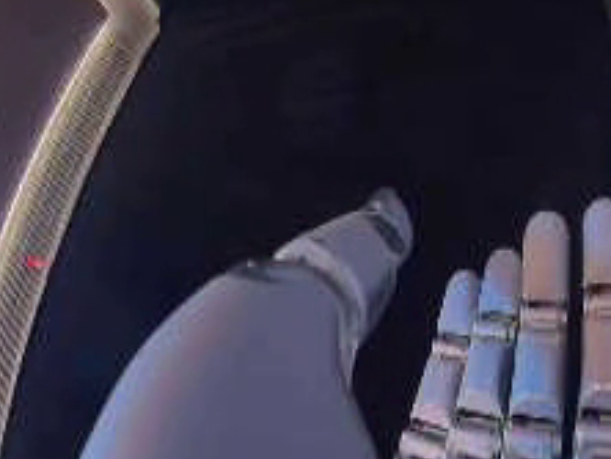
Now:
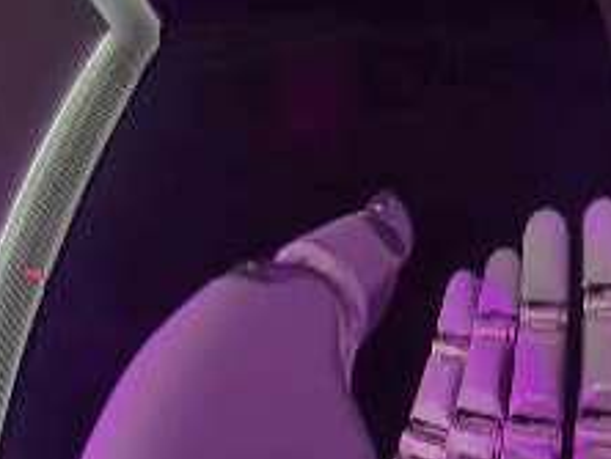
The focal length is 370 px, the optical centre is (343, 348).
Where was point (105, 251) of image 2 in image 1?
[108, 240]
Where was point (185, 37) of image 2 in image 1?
[184, 24]
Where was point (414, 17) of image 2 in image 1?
[413, 0]
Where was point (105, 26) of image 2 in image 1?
[104, 14]
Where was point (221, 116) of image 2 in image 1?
[222, 102]
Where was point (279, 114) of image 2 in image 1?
[280, 98]
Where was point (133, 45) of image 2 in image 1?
[132, 33]
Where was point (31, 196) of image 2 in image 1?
[32, 188]
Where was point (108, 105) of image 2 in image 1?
[107, 96]
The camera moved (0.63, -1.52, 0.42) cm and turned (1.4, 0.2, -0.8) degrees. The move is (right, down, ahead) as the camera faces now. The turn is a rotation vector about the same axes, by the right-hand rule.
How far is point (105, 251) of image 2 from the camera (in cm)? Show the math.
Same point in image 1: (108, 240)
Lens distortion: too large to triangulate
Depth by eye ≈ 109.3 cm
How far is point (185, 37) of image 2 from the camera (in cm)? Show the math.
Same point in image 1: (184, 24)
Lens distortion: too large to triangulate
Depth by eye ≈ 135.3 cm
